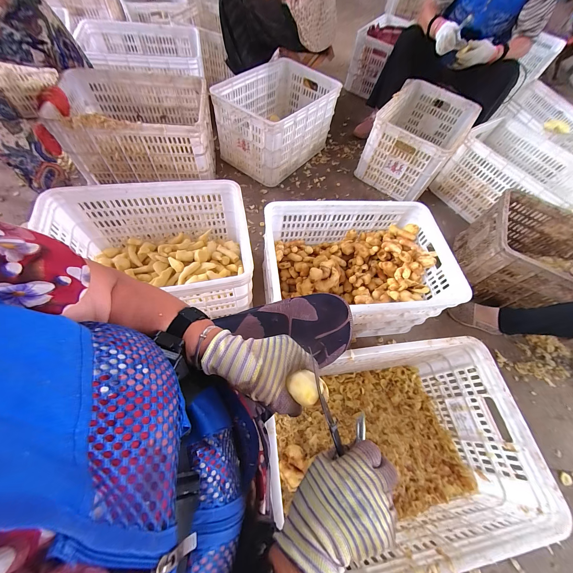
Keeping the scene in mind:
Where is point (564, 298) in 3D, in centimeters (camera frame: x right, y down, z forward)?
(89.7, 3.7, 78.3)

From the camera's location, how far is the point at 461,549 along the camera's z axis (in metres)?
0.406

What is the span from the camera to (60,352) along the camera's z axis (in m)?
0.163

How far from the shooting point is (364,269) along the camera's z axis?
0.829 meters

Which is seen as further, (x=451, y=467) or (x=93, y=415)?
(x=451, y=467)

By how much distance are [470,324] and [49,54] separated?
1758 millimetres

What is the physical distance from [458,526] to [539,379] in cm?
66.1

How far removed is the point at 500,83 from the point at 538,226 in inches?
28.77

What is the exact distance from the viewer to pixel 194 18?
126.6cm

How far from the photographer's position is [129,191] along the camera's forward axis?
0.680 meters

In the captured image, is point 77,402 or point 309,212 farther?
point 309,212

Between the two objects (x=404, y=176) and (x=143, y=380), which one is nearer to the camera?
(x=143, y=380)

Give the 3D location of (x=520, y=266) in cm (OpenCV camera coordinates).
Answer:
(73.5, -6.2, 76.5)

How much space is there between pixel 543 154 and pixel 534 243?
47.8 cm

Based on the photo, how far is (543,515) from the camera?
44.8cm

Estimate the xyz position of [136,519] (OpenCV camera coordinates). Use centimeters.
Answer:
(-8.7, 13.4, 14.0)

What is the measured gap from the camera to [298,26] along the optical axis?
44.32 inches

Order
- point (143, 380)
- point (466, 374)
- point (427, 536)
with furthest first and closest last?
point (466, 374)
point (427, 536)
point (143, 380)

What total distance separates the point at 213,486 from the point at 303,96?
155.8 cm

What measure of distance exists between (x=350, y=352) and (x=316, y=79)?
1347mm

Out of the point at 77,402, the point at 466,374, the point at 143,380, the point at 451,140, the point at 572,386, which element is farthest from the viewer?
the point at 451,140

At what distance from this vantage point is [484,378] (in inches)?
22.05

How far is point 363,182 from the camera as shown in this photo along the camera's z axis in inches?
48.51
